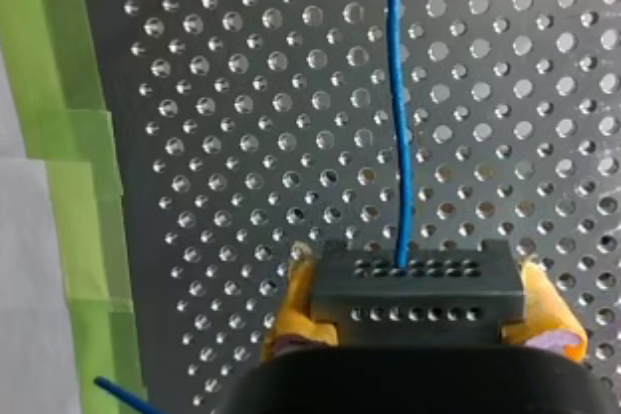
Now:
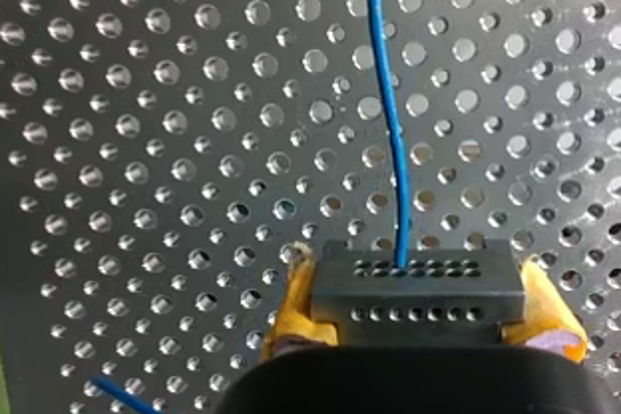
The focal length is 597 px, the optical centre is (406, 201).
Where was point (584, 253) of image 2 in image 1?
[618, 258]
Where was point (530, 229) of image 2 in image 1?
[573, 237]
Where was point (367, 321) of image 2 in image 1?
moved
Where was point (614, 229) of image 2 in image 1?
out of view
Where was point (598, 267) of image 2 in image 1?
out of view
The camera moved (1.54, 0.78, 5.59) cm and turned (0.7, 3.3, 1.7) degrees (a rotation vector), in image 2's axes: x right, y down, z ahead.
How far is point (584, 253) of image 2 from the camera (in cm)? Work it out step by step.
Same point in image 1: (618, 258)
Lens distortion: small
With the camera's turn undone = (618, 258) rotated by (-0.7, -3.3, -1.7) degrees = (582, 259)
Shift in y = 259 − 253 = 6 px, too small to triangulate
Depth by eye ≈ 25.6 cm
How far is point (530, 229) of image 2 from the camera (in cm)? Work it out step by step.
Same point in image 1: (573, 237)
Lens distortion: small
With the camera's turn undone = (573, 237) rotated by (-0.7, -3.3, -1.7) degrees = (538, 239)
Shift in y = 239 − 229 = 10 px
Pixels from centre = 239 − 201 = 38 px
Depth = (focal length × move down − pixels from centre × move ahead) ÷ shift = (597 × 0.78 − 38 × 5.59) ÷ 10 = (465.66 − 212.42) ÷ 10 = 253.24 ÷ 10 = 25.3 cm
